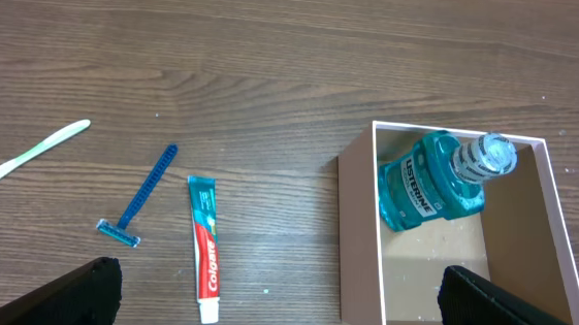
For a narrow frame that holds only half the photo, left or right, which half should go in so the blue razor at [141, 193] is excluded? Right.
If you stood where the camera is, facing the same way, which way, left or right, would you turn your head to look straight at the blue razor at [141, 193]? Left.
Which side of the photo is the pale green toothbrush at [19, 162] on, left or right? Left.
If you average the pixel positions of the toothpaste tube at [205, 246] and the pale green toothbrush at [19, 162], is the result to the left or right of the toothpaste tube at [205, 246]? Left.
